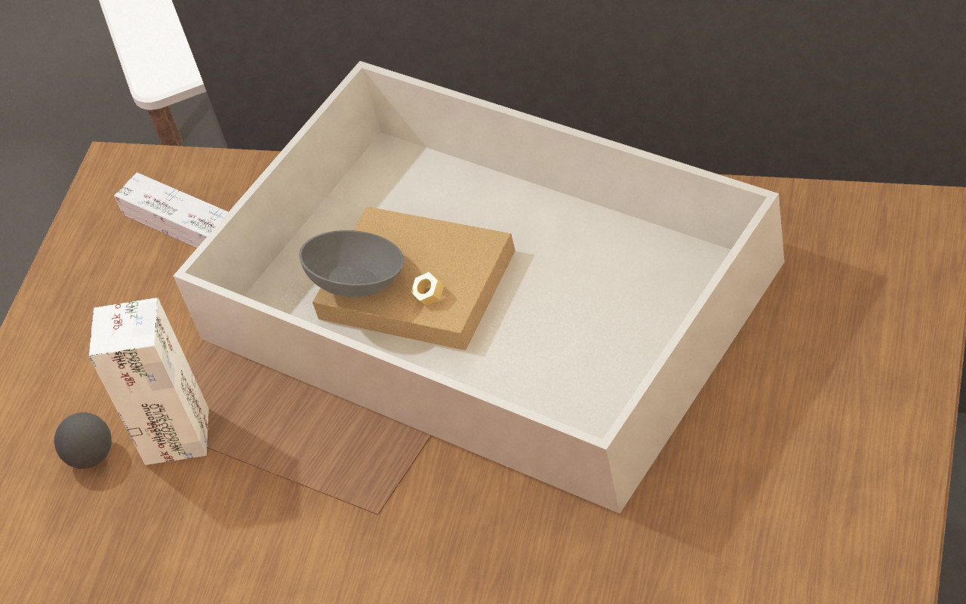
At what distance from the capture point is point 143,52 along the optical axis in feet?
11.463

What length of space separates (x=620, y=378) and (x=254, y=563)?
46.9cm

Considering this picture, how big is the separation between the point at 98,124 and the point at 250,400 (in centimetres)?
189.2

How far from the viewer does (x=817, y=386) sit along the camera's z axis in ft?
7.256

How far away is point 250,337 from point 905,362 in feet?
2.517

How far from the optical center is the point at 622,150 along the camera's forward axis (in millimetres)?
2335

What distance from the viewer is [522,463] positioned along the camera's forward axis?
218.5 cm

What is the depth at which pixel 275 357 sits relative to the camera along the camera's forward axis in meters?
2.338

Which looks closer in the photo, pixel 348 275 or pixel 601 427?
pixel 601 427

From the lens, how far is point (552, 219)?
96.18 inches

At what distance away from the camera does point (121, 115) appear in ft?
13.444

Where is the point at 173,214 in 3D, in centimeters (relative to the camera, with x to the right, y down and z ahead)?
(-40.0, -11.3, 251.8)

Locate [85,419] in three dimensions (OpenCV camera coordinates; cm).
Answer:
(-46.5, 13.7, 228.4)

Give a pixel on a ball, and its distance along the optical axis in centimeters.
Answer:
(82, 440), 227.1 centimeters

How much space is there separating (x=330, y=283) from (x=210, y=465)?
0.256 metres

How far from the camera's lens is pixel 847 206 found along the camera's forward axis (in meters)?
2.379

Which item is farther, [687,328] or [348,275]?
[348,275]

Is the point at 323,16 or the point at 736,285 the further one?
the point at 323,16
